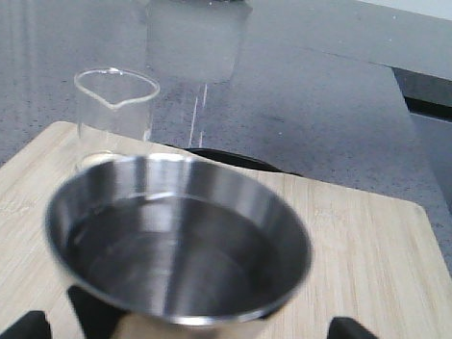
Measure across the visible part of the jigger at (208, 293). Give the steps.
Physical size ≈ 3.9 cm
Edge pixels: (81, 325), (307, 269)
Apparent size = √((307 − 81)² + (325 − 269)²) = 233 px
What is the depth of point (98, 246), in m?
0.09
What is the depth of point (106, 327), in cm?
7.5
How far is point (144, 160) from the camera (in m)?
0.10
